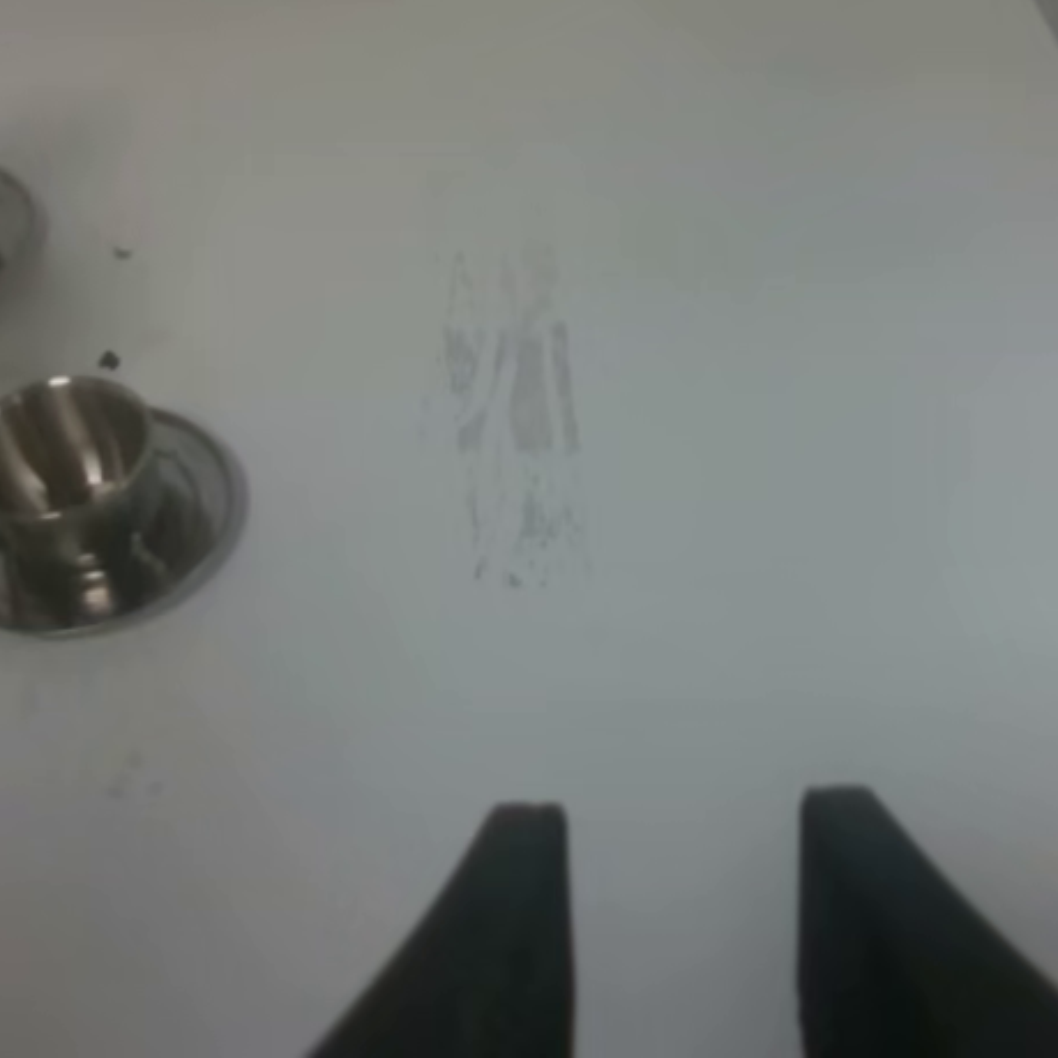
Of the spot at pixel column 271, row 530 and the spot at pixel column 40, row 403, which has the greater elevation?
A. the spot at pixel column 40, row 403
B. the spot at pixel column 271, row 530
A
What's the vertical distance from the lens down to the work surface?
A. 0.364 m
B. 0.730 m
A
